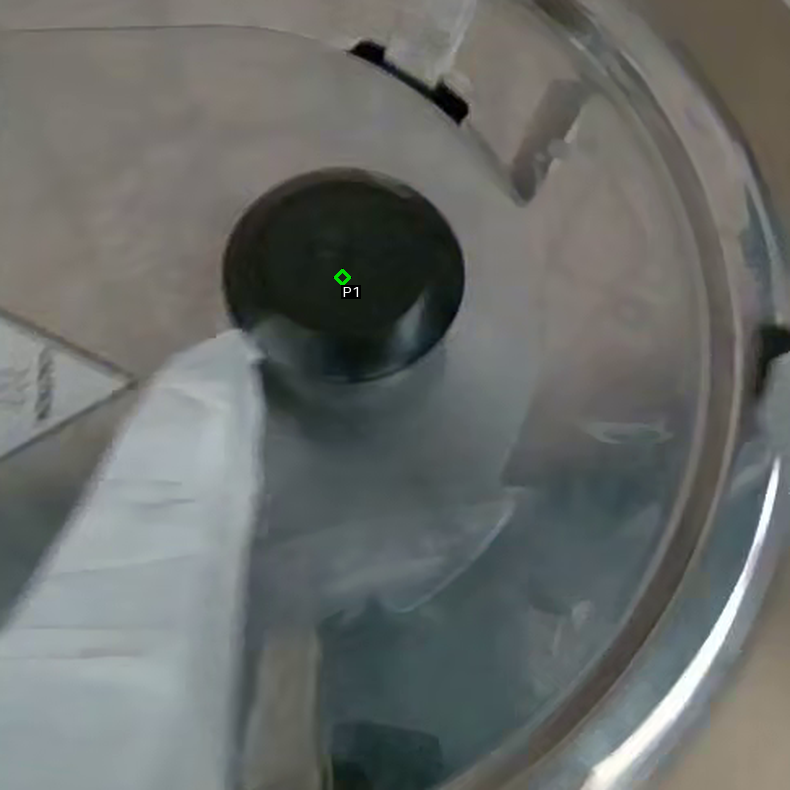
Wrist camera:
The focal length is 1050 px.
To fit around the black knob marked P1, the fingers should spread 1.7in.
